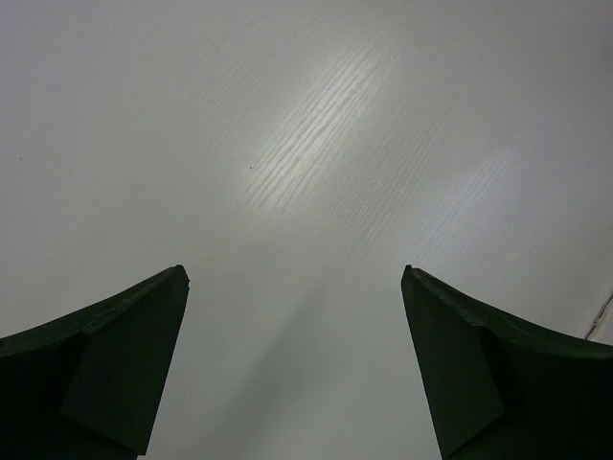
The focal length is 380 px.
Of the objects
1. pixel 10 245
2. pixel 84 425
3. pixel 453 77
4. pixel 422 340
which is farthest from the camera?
pixel 453 77

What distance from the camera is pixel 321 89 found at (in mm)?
304

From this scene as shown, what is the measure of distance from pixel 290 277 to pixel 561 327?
24.9 cm

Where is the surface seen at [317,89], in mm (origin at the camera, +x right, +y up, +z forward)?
(6, 114, 303)

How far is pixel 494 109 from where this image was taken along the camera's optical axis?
32.7cm

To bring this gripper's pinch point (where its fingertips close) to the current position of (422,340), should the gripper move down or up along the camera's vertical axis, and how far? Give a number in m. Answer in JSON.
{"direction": "down", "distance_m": 0.018}

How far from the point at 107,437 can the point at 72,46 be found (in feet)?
0.957

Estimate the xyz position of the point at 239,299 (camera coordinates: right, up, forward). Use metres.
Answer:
(-0.055, -0.054, 0.293)

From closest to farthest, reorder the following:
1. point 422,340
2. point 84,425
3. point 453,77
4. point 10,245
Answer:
point 84,425 < point 422,340 < point 10,245 < point 453,77

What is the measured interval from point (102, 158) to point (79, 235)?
0.195ft

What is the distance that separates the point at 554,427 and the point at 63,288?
12.11 inches

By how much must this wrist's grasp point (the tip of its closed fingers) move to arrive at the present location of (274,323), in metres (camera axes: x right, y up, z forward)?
(-0.022, -0.055, 0.148)

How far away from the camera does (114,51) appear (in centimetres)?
28.0

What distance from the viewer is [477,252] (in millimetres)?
323

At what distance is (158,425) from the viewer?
11.17 inches

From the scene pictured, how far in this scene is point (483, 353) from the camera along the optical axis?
0.083m

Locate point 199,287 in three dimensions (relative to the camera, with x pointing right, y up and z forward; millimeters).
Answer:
(-85, -44, 289)

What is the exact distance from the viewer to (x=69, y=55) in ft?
0.905

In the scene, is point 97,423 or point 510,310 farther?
point 510,310

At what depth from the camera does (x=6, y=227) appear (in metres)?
0.269

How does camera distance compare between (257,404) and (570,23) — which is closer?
(257,404)

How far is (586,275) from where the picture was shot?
0.338 meters

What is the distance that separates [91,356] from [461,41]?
355 millimetres

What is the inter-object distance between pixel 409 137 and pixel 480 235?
10.4 centimetres

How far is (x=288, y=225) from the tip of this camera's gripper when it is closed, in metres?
0.152

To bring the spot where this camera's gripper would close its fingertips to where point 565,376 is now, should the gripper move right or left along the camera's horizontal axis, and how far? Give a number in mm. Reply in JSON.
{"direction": "right", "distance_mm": 46}

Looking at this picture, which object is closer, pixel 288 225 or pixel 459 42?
pixel 288 225
